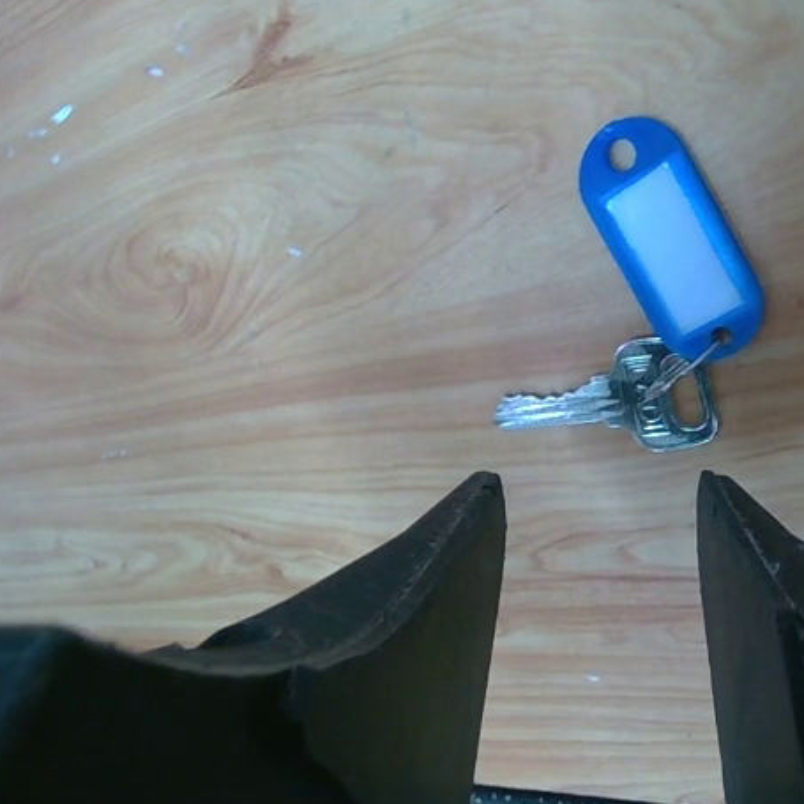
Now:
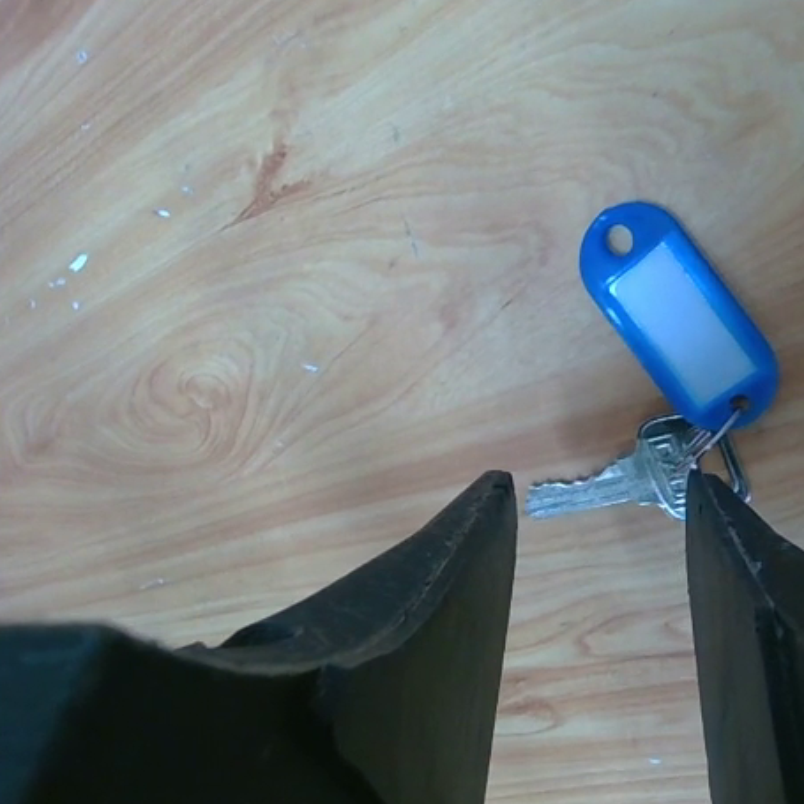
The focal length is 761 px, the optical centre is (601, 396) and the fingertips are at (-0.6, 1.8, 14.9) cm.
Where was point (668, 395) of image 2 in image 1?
[651, 319]
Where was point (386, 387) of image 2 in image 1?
[369, 281]
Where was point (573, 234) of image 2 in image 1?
[576, 143]
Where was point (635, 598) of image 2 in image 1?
[592, 519]
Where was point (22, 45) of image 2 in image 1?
out of view
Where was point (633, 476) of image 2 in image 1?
[607, 397]
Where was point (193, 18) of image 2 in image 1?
out of view
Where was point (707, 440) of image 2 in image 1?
[684, 368]
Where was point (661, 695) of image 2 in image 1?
[608, 616]
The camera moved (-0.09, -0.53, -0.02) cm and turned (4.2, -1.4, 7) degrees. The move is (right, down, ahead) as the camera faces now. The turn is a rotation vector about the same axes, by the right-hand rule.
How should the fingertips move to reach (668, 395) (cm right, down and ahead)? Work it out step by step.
In image 1: (651, 319)
Lens distortion: small
Without the rotation = (651, 319) rotated by (-4.2, 1.4, -7) degrees = (663, 368)
Shift in y = 368 - 395 = -27 px
Pixels from centre = 368 - 396 = -28 px
Depth = (focal length * move down - pixels from centre * move ahead) / shift = (761 * (-0.53) - (-28) * (-0.02)) / (-27) = (-403.33 - 0.56) / (-27) = -403.89 / (-27) = 15.0 cm
Right of the camera = (x - centre x) * depth / focal length = (668 - 601) * 15.0 / 761 = 1.3 cm
Down from the camera = (y - centre y) * depth / focal length = (395 - 396) * 15.0 / 761 = 0.0 cm
Offset = (right, down, depth) - fingertips = (1.3, 0.0, 15.0) - (-0.6, 1.8, 14.9) = (1.9, -1.8, 0.1) cm
Between the fingers? maybe
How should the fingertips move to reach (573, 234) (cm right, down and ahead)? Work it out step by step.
In image 1: (576, 143)
Lens distortion: small
Without the rotation = (576, 143) rotated by (-4.2, 1.4, -7) degrees = (568, 207)
Shift in y = 207 - 234 = -27 px
Pixels from centre = 207 - 396 = -189 px
Depth = (focal length * move down - pixels from centre * move ahead) / shift = (761 * (-0.53) - (-189) * (-0.02)) / (-27) = (-403.33 - 3.78) / (-27) = -407.11 / (-27) = 15.1 cm
Right of the camera = (x - centre x) * depth / focal length = (573 - 601) * 15.1 / 761 = -0.6 cm
Down from the camera = (y - centre y) * depth / focal length = (234 - 396) * 15.1 / 761 = -3.2 cm
Offset = (right, down, depth) - fingertips = (-0.6, -3.2, 15.1) - (-0.6, 1.8, 14.9) = (0.0, -5.0, 0.2) cm
Between the fingers? no
